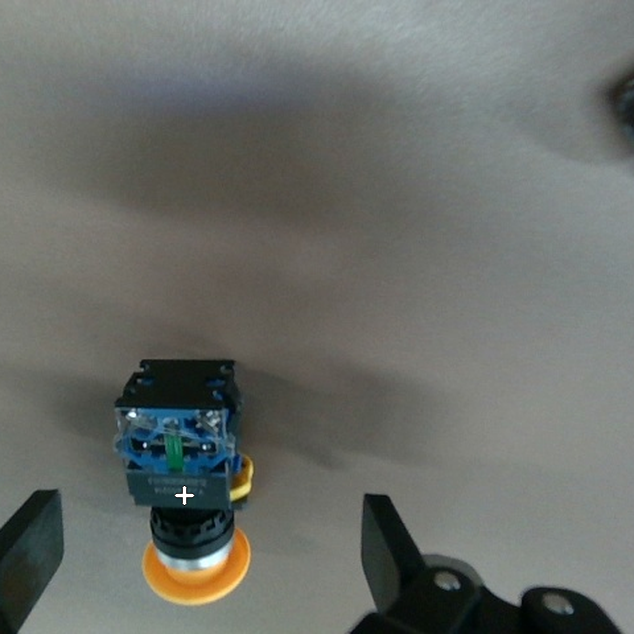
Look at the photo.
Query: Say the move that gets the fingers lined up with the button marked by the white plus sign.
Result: left: 1.0 centimetres; up: 0.4 centimetres
